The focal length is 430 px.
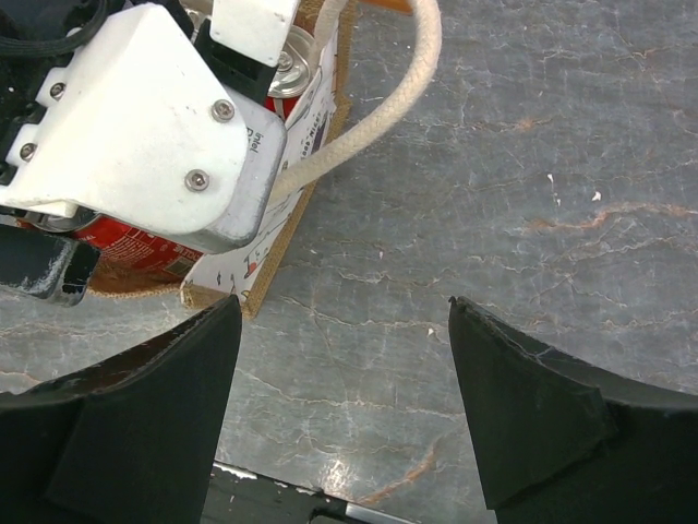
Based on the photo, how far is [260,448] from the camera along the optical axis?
1.134 ft

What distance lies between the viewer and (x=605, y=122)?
0.412 meters

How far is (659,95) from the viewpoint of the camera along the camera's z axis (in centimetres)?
42.1

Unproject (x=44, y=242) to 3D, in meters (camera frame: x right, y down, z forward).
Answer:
(-0.097, -0.007, 0.134)

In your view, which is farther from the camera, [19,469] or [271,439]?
[271,439]

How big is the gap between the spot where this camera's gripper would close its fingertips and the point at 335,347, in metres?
0.220

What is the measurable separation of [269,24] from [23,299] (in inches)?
14.27

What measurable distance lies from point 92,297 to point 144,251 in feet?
0.546

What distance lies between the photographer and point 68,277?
13.4cm

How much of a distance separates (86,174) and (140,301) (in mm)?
291

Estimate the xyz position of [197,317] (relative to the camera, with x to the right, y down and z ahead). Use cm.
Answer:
(-4.3, 1.5, 12.2)

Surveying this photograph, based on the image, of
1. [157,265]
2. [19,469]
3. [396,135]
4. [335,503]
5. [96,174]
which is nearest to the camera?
[19,469]

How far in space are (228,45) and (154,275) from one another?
0.577 feet

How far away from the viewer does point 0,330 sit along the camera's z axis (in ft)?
1.142

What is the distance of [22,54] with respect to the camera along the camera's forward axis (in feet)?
0.387

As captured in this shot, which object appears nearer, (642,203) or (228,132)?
(228,132)

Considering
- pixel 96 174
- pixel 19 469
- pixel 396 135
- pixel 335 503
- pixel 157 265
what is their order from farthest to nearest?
pixel 396 135
pixel 335 503
pixel 157 265
pixel 96 174
pixel 19 469

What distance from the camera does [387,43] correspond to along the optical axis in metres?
0.412

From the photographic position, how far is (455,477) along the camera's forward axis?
351mm

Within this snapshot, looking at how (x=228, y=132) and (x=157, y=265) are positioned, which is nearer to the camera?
(x=228, y=132)

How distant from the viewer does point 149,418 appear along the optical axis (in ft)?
0.264

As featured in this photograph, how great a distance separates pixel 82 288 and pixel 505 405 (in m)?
0.134

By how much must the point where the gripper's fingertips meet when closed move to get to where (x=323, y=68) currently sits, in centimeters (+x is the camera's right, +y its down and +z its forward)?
(-1.3, -13.2, 10.1)

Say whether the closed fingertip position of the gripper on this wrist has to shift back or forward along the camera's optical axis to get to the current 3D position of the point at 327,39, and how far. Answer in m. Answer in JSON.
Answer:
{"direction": "forward", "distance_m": 0.081}

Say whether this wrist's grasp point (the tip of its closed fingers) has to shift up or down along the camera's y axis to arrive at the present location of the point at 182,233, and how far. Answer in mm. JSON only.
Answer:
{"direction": "up", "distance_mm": 24}

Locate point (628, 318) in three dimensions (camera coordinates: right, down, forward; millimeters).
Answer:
(254, 50, 382)

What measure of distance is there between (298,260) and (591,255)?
0.881ft
